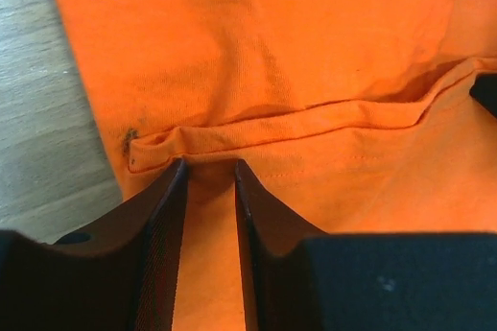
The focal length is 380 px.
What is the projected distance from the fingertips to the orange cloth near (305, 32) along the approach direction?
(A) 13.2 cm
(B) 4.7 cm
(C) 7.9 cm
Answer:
B
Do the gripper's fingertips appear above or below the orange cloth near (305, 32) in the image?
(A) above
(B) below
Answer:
B
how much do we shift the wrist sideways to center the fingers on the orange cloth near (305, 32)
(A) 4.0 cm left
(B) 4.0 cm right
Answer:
B
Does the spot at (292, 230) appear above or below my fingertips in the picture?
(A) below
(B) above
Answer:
A
